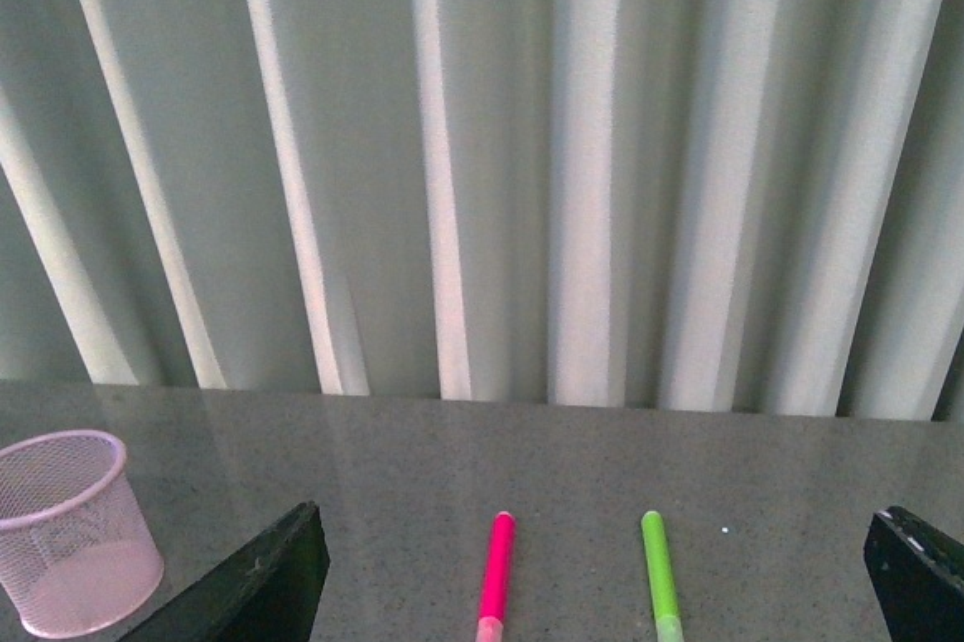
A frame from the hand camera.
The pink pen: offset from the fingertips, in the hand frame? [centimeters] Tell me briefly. 3.0 centimetres left, 26.3 centimetres down and 24.7 centimetres forward to reach the pink pen.
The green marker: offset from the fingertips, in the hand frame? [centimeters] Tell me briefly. 7.7 centimetres right, 26.4 centimetres down and 23.6 centimetres forward to reach the green marker.
